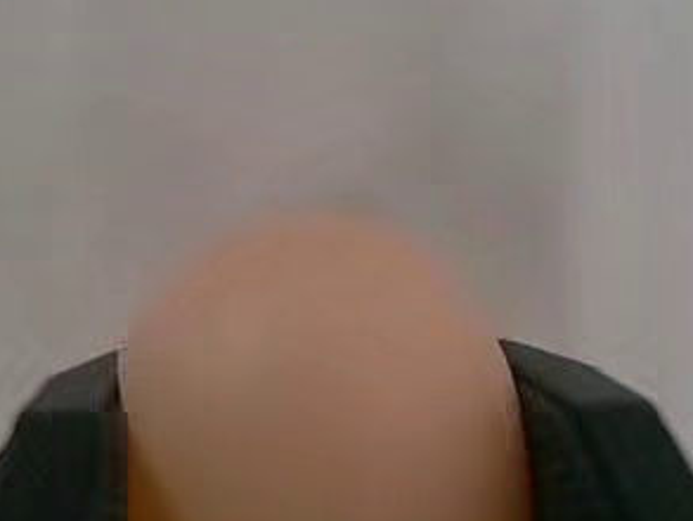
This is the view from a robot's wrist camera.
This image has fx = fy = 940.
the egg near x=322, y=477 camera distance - 3.0in.
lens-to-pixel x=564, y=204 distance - 4.6in.
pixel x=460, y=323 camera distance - 3.4in.
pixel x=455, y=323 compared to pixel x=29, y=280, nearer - Pixel x=455, y=323.
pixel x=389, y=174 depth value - 4.7in.
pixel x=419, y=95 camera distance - 4.8in.
